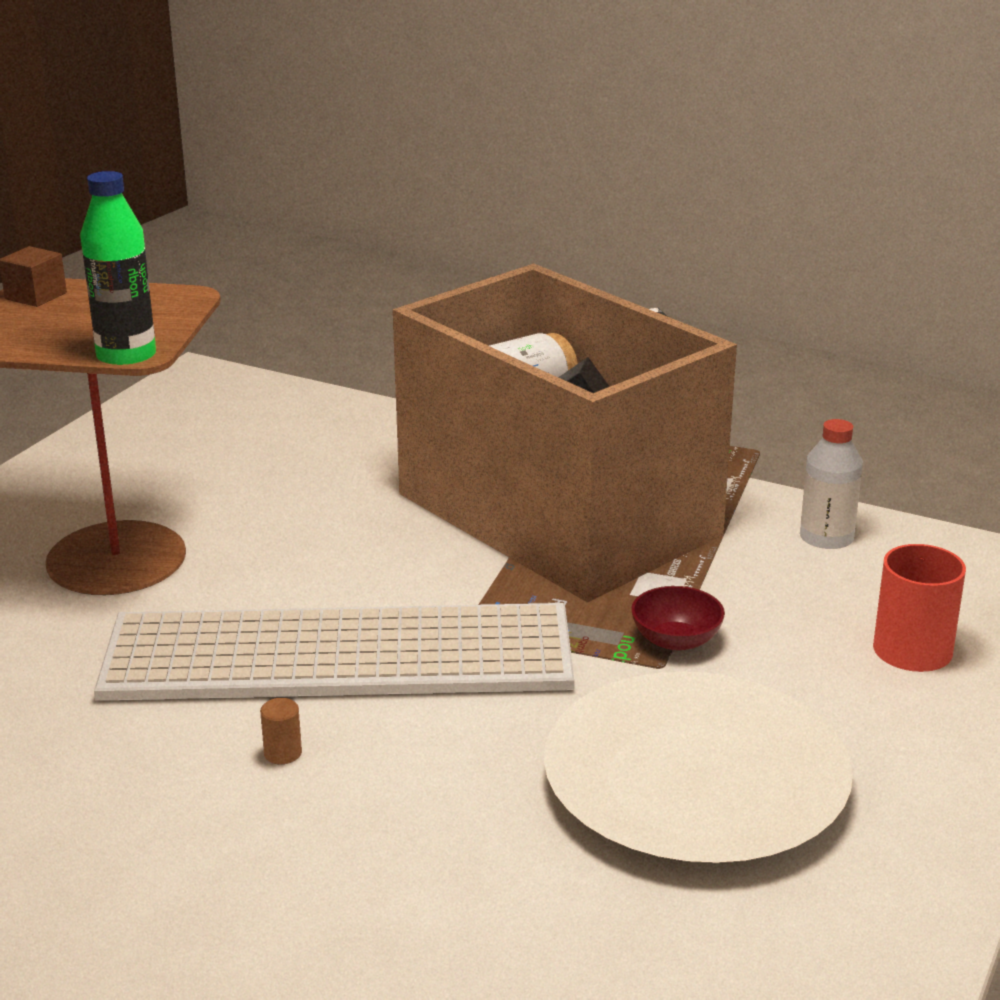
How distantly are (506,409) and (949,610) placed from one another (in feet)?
1.524

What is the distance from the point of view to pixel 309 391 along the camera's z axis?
2091mm

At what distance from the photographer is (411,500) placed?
183.7cm

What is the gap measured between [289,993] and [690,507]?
70.8cm

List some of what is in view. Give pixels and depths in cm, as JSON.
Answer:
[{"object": "bottle", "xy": [116, 275], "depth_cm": 147.1}, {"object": "bowl", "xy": [677, 616], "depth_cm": 161.9}]

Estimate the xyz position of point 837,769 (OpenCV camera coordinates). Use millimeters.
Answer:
(281, 225, 1392)

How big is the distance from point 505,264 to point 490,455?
3.010 meters

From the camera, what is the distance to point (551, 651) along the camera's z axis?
1549 mm

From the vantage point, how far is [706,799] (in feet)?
4.544

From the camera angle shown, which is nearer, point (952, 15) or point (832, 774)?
point (832, 774)

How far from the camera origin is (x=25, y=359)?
59.97 inches

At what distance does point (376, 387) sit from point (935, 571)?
2583 mm

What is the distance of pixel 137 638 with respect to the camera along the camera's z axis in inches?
62.04

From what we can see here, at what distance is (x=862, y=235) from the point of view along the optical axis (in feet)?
13.228

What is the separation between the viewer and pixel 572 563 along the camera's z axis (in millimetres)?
1652

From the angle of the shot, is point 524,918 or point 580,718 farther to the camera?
point 580,718

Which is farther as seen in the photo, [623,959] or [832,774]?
[832,774]

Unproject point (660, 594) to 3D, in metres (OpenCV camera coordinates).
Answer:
(0.156, 0.092, 1.619)
